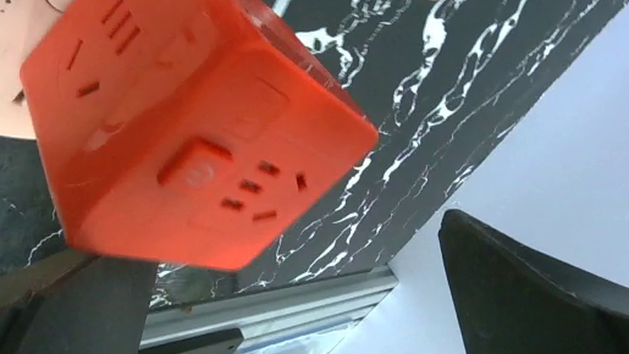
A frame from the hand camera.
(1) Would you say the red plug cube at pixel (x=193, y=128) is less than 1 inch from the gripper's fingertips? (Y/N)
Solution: N
